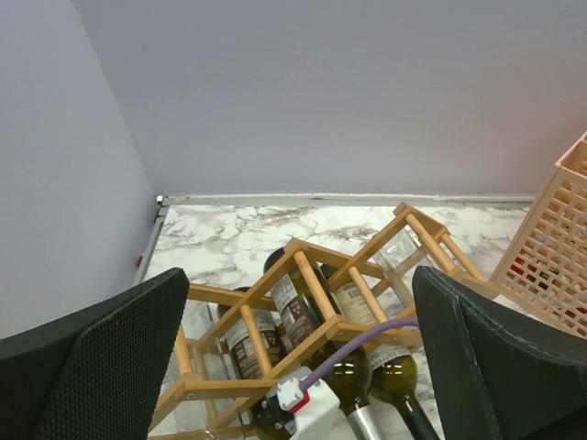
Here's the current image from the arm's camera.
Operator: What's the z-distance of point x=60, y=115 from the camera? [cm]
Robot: approximately 58.0cm
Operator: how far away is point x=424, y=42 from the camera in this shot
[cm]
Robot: approximately 62.7cm
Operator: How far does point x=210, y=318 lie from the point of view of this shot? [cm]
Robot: approximately 54.3cm
